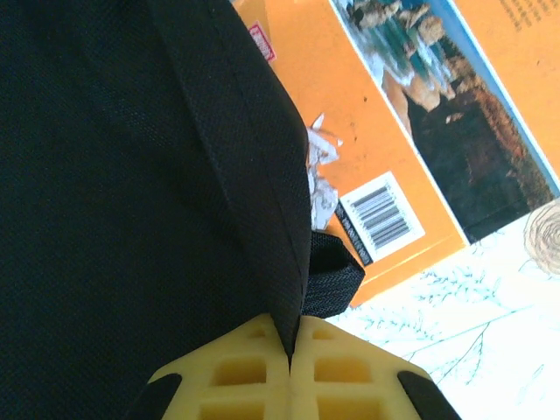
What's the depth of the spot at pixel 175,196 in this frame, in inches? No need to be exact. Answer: 6 inches or so.
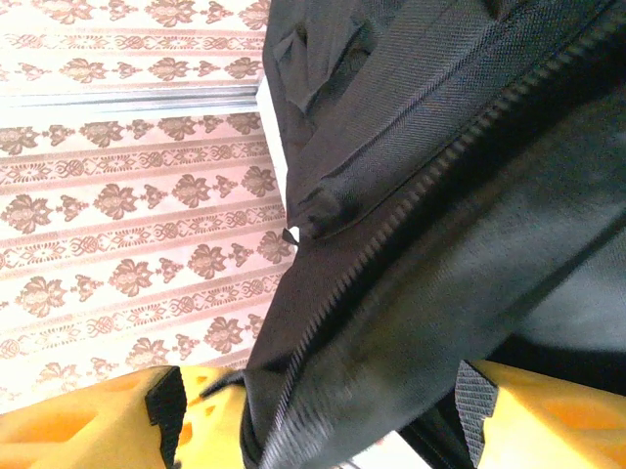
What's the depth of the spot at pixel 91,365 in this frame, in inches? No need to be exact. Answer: 25 inches or so.
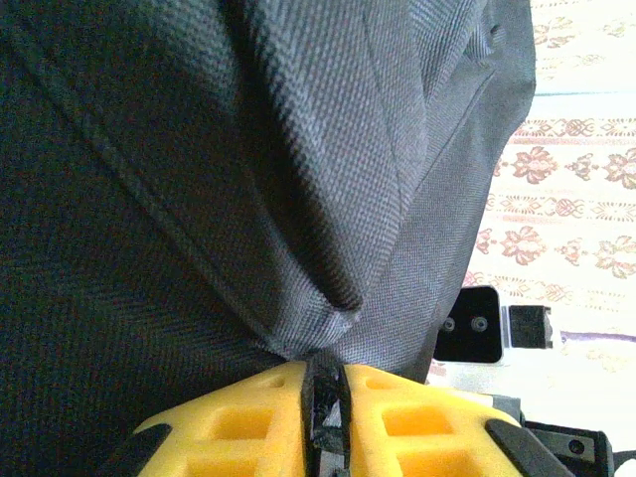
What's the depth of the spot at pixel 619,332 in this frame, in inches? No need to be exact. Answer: 22 inches or so.
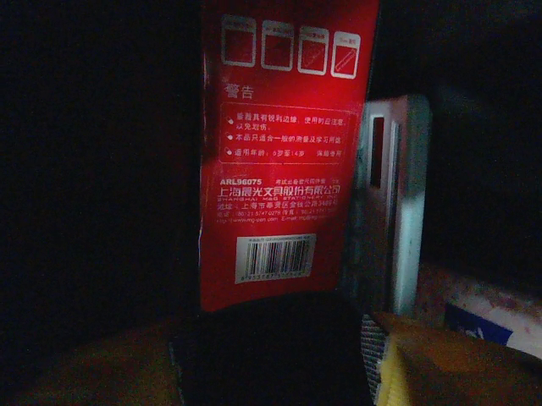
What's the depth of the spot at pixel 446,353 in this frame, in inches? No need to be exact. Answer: 3 inches or so.
